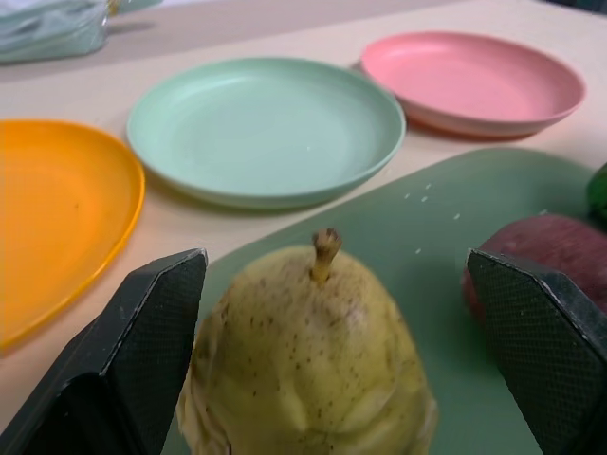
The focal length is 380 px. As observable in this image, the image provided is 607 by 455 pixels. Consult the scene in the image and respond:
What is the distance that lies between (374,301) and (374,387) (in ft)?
0.06

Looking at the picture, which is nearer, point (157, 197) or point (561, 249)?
point (561, 249)

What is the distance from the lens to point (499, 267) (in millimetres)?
86

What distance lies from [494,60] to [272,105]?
0.812ft

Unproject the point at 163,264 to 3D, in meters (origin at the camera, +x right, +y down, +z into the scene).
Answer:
(-0.030, 0.008, 0.080)

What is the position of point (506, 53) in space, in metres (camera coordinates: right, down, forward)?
(0.210, -0.182, 0.382)

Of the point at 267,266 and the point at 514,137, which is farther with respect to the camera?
the point at 514,137

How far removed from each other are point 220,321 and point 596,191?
0.22 m

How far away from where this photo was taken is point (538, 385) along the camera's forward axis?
7.2cm

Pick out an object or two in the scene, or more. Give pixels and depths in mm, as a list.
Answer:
- pear (308, 360): 73 mm

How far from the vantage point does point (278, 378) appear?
75 millimetres

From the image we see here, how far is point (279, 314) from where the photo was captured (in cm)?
7.7

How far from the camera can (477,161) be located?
0.27 m

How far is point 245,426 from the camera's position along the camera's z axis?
79 millimetres

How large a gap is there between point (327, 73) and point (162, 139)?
0.15 meters

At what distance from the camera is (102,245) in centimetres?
19.3

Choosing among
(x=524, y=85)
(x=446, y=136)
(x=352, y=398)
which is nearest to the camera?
(x=352, y=398)

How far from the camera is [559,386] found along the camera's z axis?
0.218 ft
